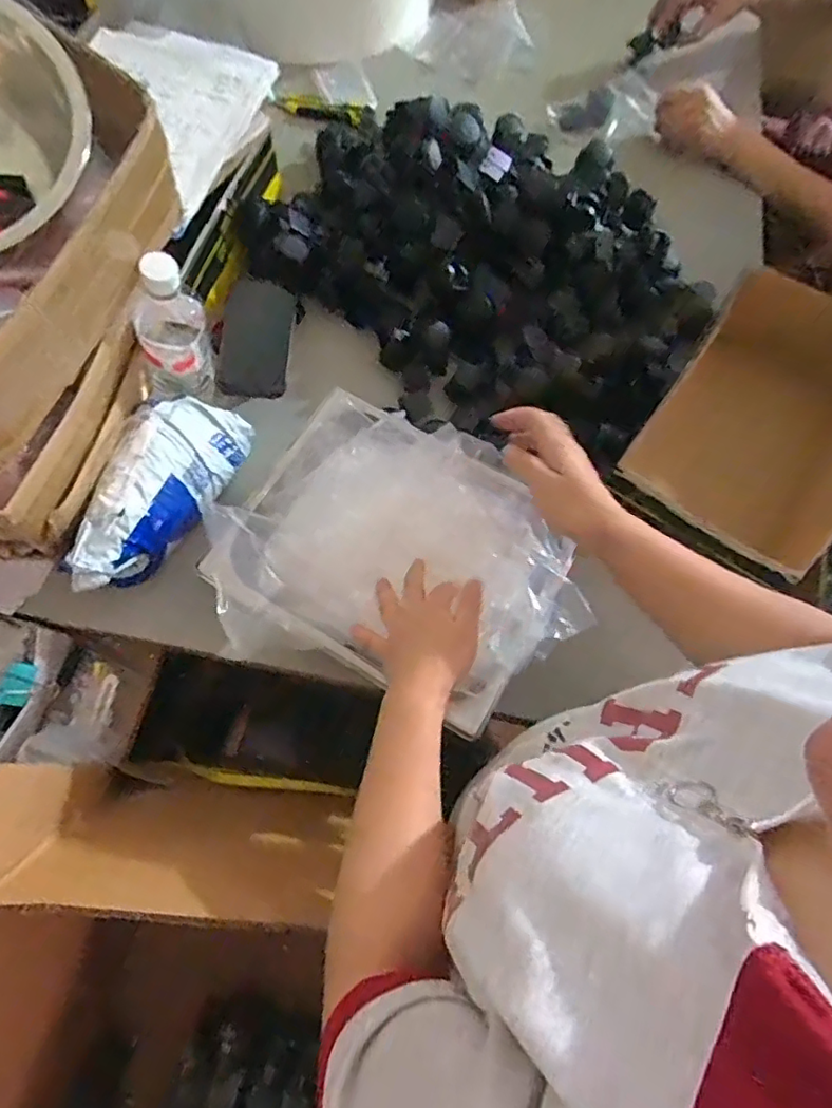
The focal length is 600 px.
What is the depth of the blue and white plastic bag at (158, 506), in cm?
63.9
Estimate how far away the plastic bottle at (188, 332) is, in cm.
62.8
